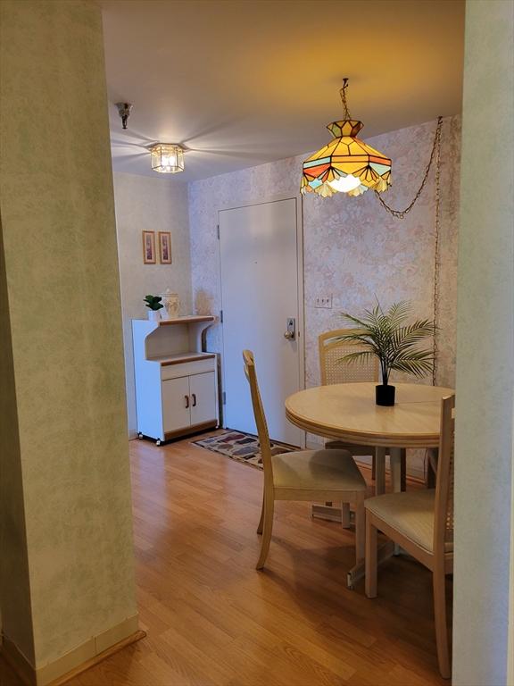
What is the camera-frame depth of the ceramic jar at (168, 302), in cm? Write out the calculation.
Edges: (169, 289), (169, 319)
Physical size parallel to the image plane ≈ 27.4 cm
Size in the image = 319 − 289 = 30 px
Focal length ≈ 490 px
Depth = focal length × physical size / size in the image = 490 × 27.4 / 30 = 447.5 cm
